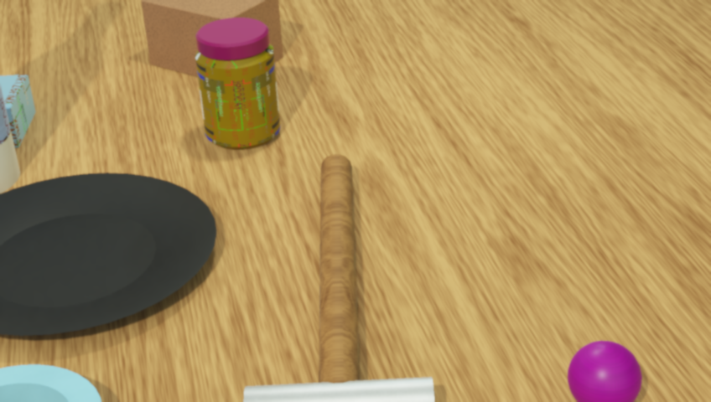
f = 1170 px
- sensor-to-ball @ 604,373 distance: 66.3 centimeters.
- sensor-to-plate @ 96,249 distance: 86.2 centimeters.
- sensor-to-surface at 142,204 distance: 90.5 centimeters.
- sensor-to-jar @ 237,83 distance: 95.7 centimeters.
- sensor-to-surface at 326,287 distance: 77.3 centimeters.
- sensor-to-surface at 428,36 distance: 118.7 centimeters.
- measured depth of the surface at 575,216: 87.8 centimeters.
